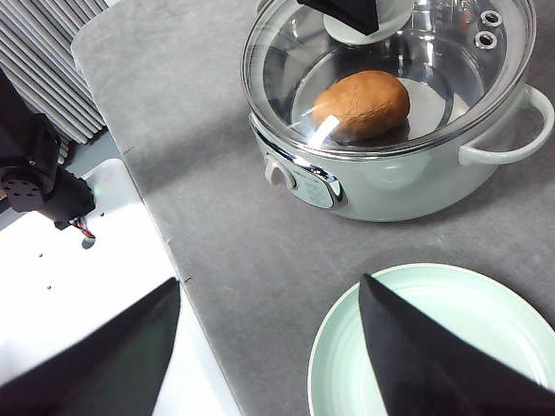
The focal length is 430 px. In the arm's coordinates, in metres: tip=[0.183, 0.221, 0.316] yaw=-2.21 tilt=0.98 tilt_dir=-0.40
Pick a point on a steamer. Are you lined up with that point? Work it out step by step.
Steamer: pixel (402, 184)
Where the gripper would land if lowered vertically: (382, 405)
Gap right in the image ≈ 0.047 m
Gap up in the image ≈ 0.148 m
Image right, in the arm's axes = (cos(yaw), sin(yaw)) = (cos(-2.21), sin(-2.21)) = (-0.597, -0.803)
Image up, in the arm's axes = (-sin(yaw), cos(yaw)) = (0.803, -0.597)
Move = gap right × image right + gap up × image up = 0.047 × (-0.597, -0.803) + 0.148 × (0.803, -0.597) = (0.091, -0.126) m
Goal = tip + move = (0.183, 0.221) + (0.091, -0.126) = (0.274, 0.095) m
Length of the move = √(0.091² + (-0.126)²) = 0.155 m
Lined up (within 0.02 m)? 0.155 ≥ 0.02, so no
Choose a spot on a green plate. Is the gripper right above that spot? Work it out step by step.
Green plate: pixel (483, 314)
Where the gripper would land if lowered vertically: (382, 405)
Gap right in the image ≈ 0.093 m
Gap up in the image ≈ 0.064 m
Image right, in the arm's axes = (cos(yaw), sin(yaw)) = (cos(-2.21), sin(-2.21)) = (-0.597, -0.803)
Image up, in the arm's axes = (-sin(yaw), cos(yaw)) = (0.803, -0.597)
Move = gap right × image right + gap up × image up = 0.093 × (-0.597, -0.803) + 0.064 × (0.803, -0.597) = (-0.004, -0.113) m
Goal = tip + move = (0.183, 0.221) + (-0.004, -0.113) = (0.179, 0.108) m
Length of the move = √((-0.004)² + (-0.113)²) = 0.113 m
Lined up (within 0.02 m)? 0.113 ≥ 0.02, so no
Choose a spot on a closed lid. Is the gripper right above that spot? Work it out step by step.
Closed lid: pixel (430, 57)
Where the gripper would land if lowered vertically: (382, 405)
Gap right in the image ≈ 0.099 m
Gap up in the image ≈ 0.316 m
Image right, in the arm's axes = (cos(yaw), sin(yaw)) = (cos(-2.21), sin(-2.21)) = (-0.597, -0.803)
Image up, in the arm's axes = (-sin(yaw), cos(yaw)) = (0.803, -0.597)
Move = gap right × image right + gap up × image up = 0.099 × (-0.597, -0.803) + 0.316 × (0.803, -0.597) = (0.195, -0.268) m
Goal = tip + move = (0.183, 0.221) + (0.195, -0.268) = (0.378, -0.047) m
Length of the move = √(0.195² + (-0.268)²) = 0.331 m
Lined up (within 0.02 m)? 0.331 ≥ 0.02, so no
